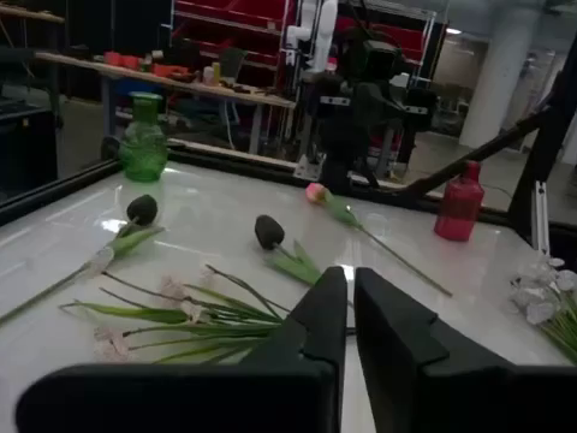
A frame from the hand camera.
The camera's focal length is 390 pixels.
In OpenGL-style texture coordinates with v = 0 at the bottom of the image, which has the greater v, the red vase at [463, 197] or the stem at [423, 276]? the red vase
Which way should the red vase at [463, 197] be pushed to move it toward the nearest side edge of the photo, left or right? right
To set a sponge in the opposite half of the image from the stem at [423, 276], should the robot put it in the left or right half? left
